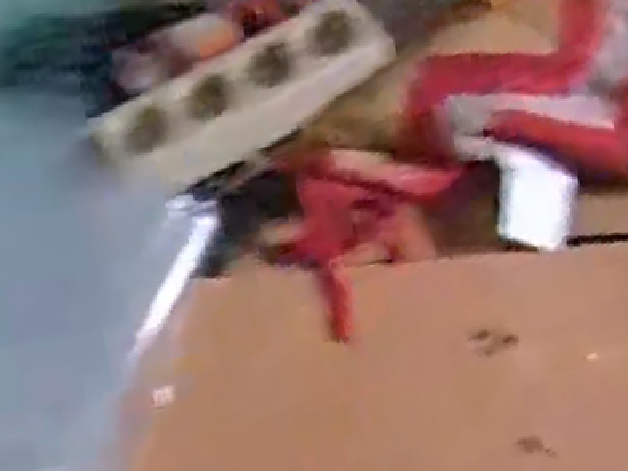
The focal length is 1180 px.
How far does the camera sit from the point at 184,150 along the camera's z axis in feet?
2.398

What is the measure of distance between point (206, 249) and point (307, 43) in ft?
0.499

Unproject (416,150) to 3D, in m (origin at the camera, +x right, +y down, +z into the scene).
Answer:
(0.061, -0.051, 0.716)

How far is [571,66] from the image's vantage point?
0.773 m

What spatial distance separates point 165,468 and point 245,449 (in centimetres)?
4.5

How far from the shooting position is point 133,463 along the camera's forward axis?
0.616 metres

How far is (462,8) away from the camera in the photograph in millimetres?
804

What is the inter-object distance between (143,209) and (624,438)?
0.307 metres

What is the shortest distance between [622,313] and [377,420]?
159 millimetres

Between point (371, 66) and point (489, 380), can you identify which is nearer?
point (489, 380)

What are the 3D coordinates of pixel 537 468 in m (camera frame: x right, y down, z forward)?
(0.117, 0.122, 0.627)

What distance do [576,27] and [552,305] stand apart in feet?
0.628

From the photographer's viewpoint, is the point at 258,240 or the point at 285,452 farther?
the point at 258,240

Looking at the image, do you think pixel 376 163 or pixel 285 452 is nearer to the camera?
pixel 285 452

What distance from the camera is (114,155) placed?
724 mm

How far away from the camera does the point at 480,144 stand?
2.351ft

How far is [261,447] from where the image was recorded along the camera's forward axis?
635 millimetres

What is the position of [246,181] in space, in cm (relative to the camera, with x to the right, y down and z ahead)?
(-4.0, -3.2, 70.7)

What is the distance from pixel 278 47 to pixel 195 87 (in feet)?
0.194

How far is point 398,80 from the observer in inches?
28.63

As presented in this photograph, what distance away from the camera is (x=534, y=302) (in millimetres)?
691
